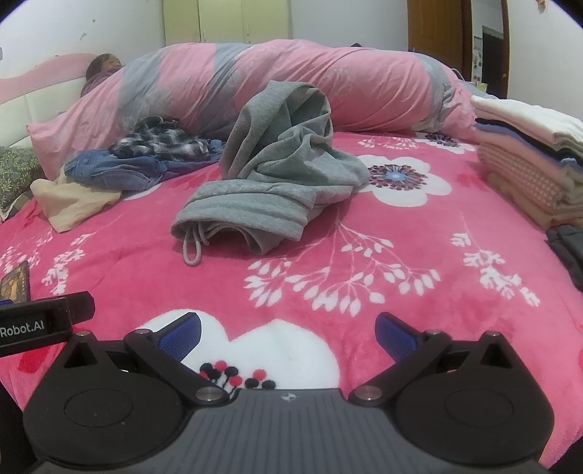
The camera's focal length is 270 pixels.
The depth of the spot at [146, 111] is 605 mm.
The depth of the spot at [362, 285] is 274 mm.
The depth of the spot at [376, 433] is 43 mm.
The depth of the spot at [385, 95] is 639 mm.
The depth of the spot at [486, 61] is 1679 mm.
